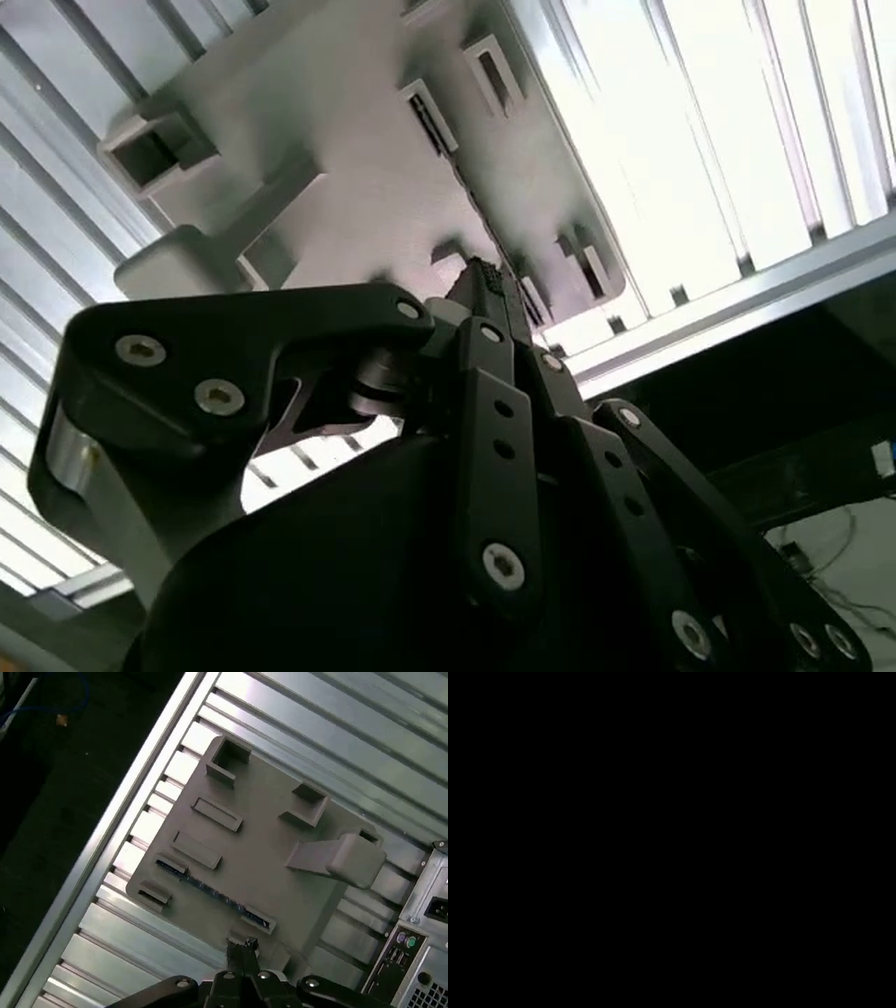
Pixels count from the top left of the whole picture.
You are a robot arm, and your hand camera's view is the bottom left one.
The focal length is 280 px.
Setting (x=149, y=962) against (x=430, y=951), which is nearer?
(x=430, y=951)

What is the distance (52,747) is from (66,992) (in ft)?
3.697

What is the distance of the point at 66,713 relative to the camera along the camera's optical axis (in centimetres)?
113.4

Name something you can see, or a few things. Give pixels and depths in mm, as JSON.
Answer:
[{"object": "ram stick", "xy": [211, 888], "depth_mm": 301}]

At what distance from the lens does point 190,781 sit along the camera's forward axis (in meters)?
0.312

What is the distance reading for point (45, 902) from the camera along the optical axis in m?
1.100

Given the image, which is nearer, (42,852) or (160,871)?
(160,871)

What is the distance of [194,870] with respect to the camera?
1.015 ft

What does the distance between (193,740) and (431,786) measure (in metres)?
0.287

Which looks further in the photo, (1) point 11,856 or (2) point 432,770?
(1) point 11,856

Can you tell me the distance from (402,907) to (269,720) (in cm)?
27.0

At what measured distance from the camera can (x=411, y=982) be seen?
10.09 inches

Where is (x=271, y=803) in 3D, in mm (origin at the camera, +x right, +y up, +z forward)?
(54, 45, 313)

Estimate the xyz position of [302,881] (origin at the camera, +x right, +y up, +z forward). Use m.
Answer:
(0.090, -0.043, 0.313)

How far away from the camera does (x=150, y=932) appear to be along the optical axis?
31.2cm

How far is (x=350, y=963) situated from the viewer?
0.321m

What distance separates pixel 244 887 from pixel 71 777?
1.083 m

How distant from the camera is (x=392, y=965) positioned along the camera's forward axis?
287 mm
